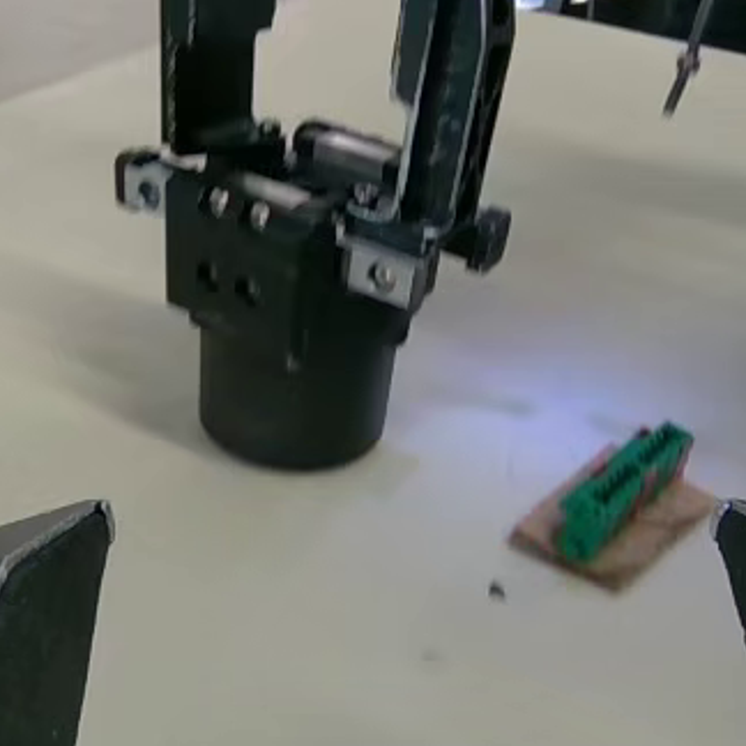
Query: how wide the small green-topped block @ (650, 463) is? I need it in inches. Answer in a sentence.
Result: To fit around the small green-topped block @ (650, 463), the fingers should spread 0.5in.
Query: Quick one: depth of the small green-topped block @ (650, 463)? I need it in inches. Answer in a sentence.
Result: Seen from the camera, the small green-topped block @ (650, 463) lies at a depth of 8.3in.
